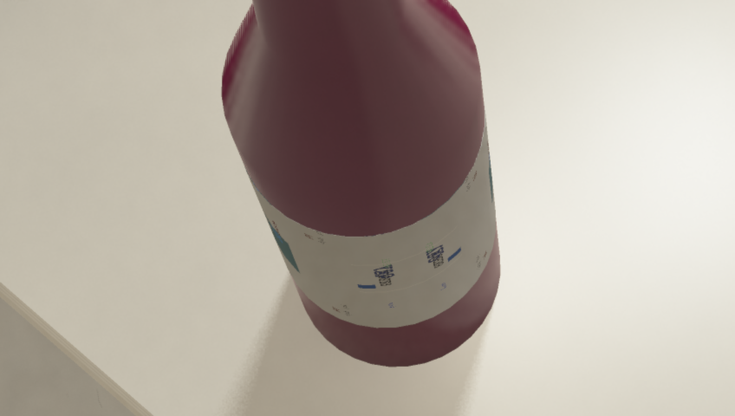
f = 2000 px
<question>how far away is the spot at pixel (413,154) from the camera in this shot
No need to be exact.</question>
<answer>44 cm</answer>
<question>Does the spot at pixel (388,77) fall at a range of less than 30 cm from the camera?</question>
<answer>nope</answer>
<question>What depth does the camera see the spot at pixel (316,211) at? No need to be exact.</question>
<answer>46 cm</answer>
<question>Depth-wise, which is further back, the spot at pixel (135,116) or the spot at pixel (455,127)?</question>
<answer>the spot at pixel (135,116)</answer>
<question>The spot at pixel (415,66) — depth? No need to be exact.</question>
<answer>43 cm</answer>
